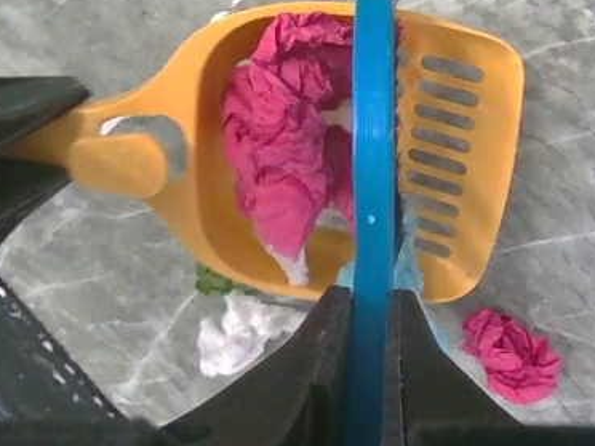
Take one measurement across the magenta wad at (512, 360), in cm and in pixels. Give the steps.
Actual size: about 4.4 cm
Opposite edges: (463, 329), (555, 387)
Apparent size = sqrt((555 - 463)^2 + (387 - 329)^2) = 109 px
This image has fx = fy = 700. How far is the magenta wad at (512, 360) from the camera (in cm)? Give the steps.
Distance = focal length * actual size / apparent size = 700 * 4.4 / 109 = 28.3 cm
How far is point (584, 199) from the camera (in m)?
0.269
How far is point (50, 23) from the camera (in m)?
0.299
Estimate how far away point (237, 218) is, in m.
0.247
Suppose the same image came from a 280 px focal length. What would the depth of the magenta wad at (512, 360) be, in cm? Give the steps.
Distance = focal length * actual size / apparent size = 280 * 4.4 / 109 = 11.3 cm
